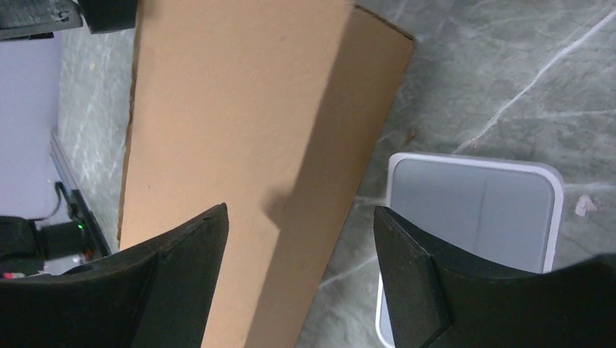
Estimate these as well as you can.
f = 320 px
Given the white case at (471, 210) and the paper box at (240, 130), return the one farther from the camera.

the paper box

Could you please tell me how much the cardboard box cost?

I'm afraid the photo can't tell me its price.

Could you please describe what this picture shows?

A brown cardboard box and a shallow, white-rimmed container lie on a grey, marble-patterned surface, with dark gripper fingers at the bottom edge and some black objects at the left.

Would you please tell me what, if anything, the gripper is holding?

The gripper doesn't appear to be holding anything, as its fingers are open and apart.

